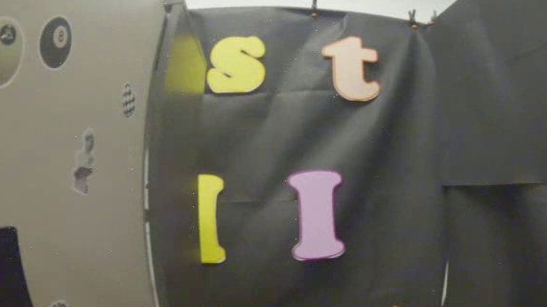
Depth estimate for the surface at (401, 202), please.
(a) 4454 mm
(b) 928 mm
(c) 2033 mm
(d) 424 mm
b

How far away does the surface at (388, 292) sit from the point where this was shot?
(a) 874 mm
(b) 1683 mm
a

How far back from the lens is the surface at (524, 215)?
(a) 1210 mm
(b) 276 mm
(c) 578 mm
c

